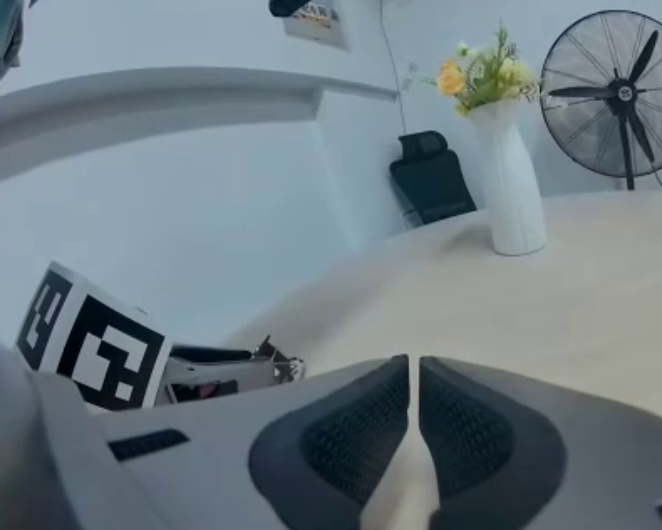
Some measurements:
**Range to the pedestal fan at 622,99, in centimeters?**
44.4 cm.

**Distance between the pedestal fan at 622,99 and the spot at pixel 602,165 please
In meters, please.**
0.342 m.

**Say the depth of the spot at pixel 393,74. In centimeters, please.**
138.4 cm.

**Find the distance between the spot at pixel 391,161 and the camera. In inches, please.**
57.4 in.

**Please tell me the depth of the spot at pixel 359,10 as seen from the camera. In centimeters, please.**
117.7 cm.

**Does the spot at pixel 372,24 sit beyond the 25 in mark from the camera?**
Yes.

